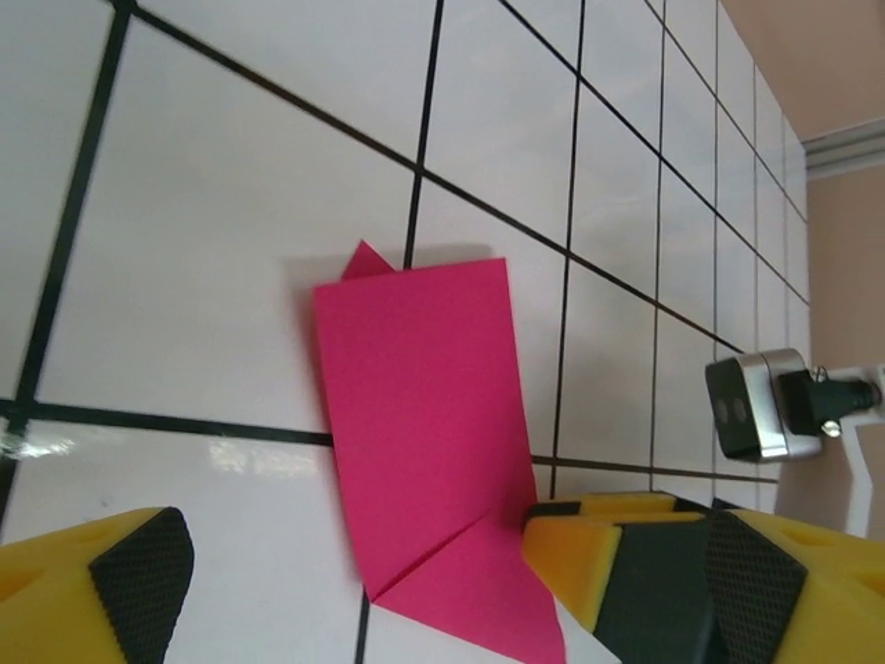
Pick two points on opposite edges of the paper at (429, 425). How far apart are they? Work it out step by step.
Real size ≈ 13.5 cm
Opposite edges: (406, 272), (462, 638)
Size in the image = sqrt((462 - 406)^2 + (638 - 272)^2) = 370 px
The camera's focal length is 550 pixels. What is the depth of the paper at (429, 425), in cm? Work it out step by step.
Depth = focal length * real size / size in the image = 550 * 13.5 / 370 = 20.1 cm
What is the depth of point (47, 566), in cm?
7.1
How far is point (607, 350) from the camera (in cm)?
28.9
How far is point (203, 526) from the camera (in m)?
0.139
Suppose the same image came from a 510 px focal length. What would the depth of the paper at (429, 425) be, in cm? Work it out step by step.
Depth = focal length * real size / size in the image = 510 * 13.5 / 370 = 18.6 cm
